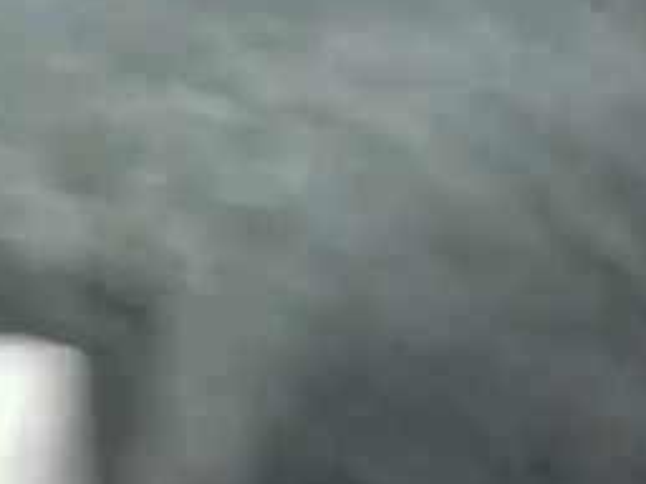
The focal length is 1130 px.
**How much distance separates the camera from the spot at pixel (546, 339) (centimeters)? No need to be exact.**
~12 cm

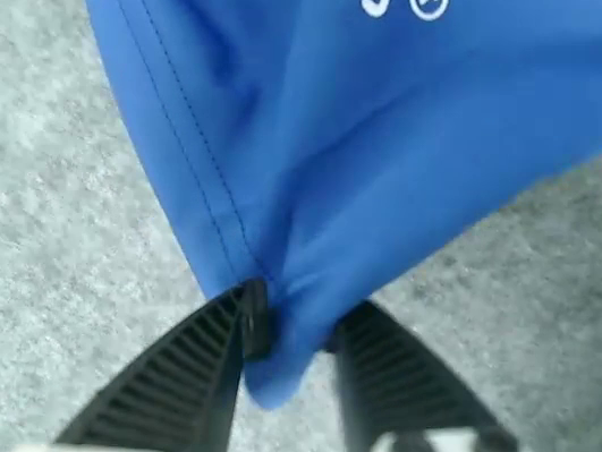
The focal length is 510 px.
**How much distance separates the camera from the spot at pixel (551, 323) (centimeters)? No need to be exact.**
~18 cm

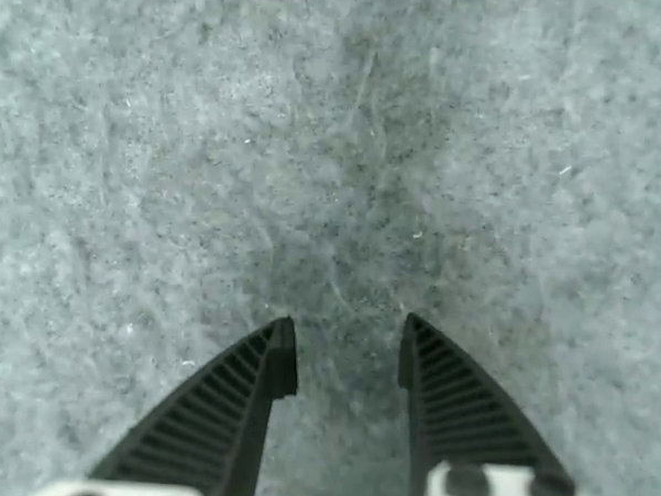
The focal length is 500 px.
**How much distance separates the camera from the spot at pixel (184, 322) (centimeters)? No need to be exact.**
~14 cm

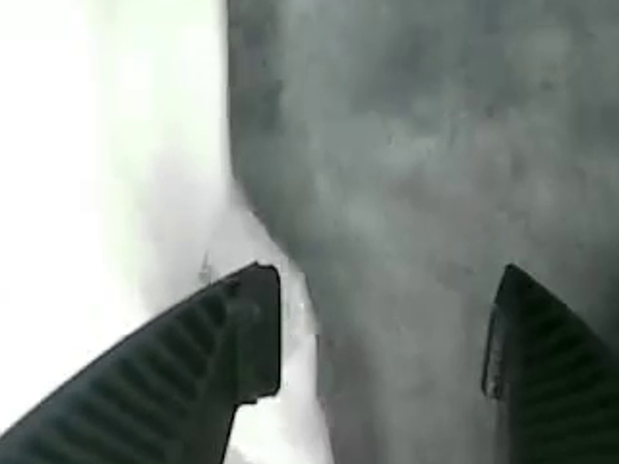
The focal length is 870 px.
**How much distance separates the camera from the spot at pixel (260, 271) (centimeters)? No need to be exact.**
~13 cm

